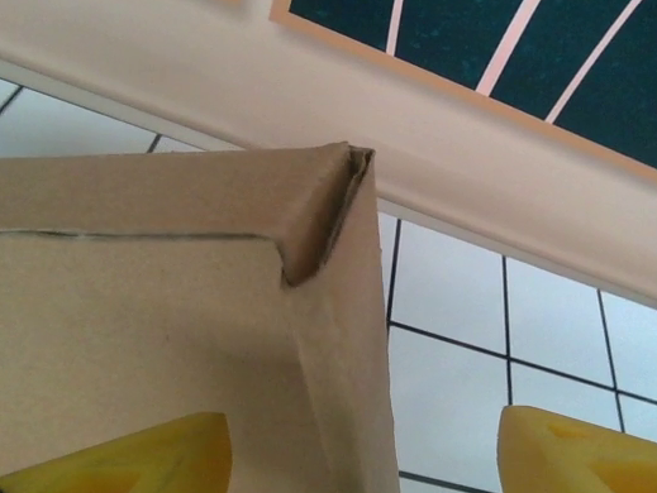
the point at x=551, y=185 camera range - 40.0 cm
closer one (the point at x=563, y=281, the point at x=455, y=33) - The point at x=455, y=33
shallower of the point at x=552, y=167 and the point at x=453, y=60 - The point at x=453, y=60
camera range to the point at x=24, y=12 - 36.5 cm
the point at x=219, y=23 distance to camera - 34.4 cm
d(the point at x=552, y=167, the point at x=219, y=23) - 27.0 cm
